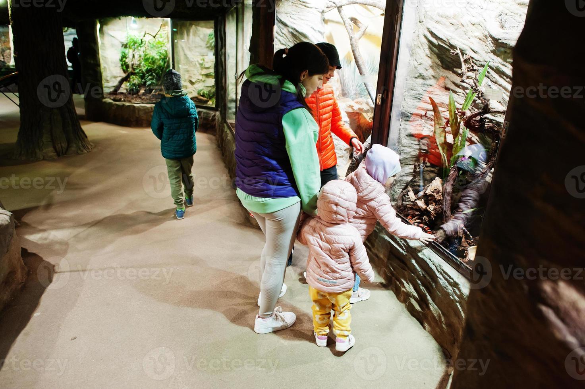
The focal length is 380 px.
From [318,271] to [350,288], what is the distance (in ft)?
0.68

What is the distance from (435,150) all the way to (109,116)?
360 inches

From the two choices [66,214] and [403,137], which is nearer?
[403,137]

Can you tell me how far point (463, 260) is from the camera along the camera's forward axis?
7.72ft

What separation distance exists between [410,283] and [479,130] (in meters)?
1.12

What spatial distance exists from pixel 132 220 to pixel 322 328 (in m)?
2.69

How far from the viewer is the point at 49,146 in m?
6.29

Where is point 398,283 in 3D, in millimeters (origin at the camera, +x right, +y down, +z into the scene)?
(788, 660, 2846)

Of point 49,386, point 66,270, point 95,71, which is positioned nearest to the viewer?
point 49,386

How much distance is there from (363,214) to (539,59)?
80.5 inches

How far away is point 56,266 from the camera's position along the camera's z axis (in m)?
3.18

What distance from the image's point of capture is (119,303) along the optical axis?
273 cm

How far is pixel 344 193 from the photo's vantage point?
6.39ft

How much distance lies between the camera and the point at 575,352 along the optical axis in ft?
0.97

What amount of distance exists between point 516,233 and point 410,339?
2365 millimetres

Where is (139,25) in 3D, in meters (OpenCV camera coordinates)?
(-4.35, -4.81, 10.91)

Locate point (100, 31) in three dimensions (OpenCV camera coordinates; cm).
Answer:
(-504, -428, 1009)

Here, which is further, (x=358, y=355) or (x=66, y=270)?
(x=66, y=270)

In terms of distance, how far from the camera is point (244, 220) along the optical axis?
423cm

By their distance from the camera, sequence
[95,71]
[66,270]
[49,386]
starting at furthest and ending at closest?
[95,71] → [66,270] → [49,386]

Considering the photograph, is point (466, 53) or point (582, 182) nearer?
point (582, 182)

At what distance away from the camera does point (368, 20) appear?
10.9 ft

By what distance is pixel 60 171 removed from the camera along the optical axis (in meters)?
5.68
